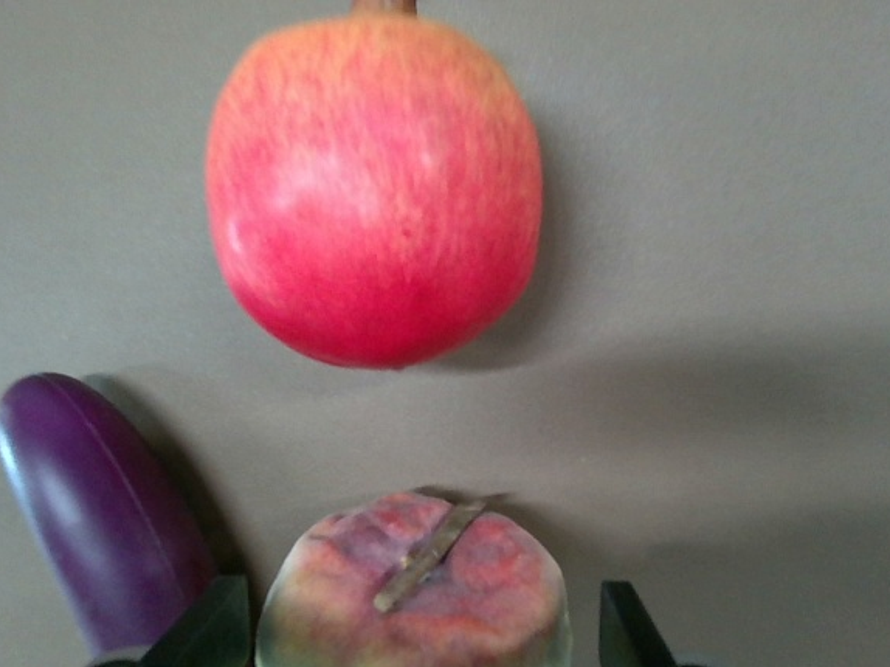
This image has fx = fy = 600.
- For a student exercise: find the displacement, in the gripper frame, from the fingertips to the eggplant at pixel (100, 512). Tell me briefly.
- 9.7 cm to the left, 1.8 cm up and 1.3 cm forward in the gripper frame.
- How far off is the red fruit at pixel (376, 186) from the fingertips in each gripper direction? Tell me briefly.
- 0.6 cm to the left, 9.9 cm up and 4.6 cm back in the gripper frame.
